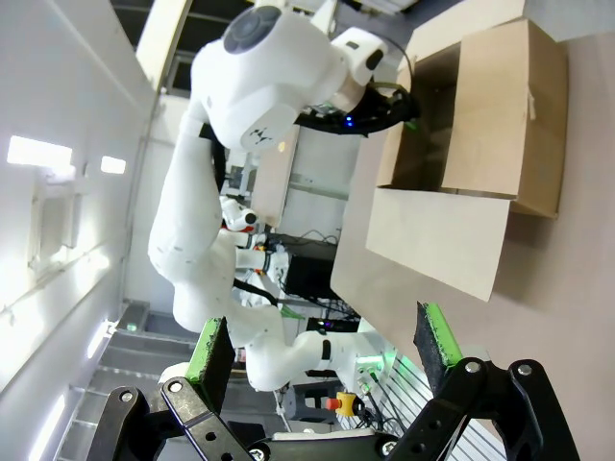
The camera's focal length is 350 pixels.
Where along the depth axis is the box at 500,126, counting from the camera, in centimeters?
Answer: 37.2 centimeters
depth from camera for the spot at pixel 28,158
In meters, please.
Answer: 1.863 meters
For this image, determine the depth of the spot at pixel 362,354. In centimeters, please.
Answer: 92.4 centimeters
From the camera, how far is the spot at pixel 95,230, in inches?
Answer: 145.9 inches
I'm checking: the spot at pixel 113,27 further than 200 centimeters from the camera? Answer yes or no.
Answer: Yes
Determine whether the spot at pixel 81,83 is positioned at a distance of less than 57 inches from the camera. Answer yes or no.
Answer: No
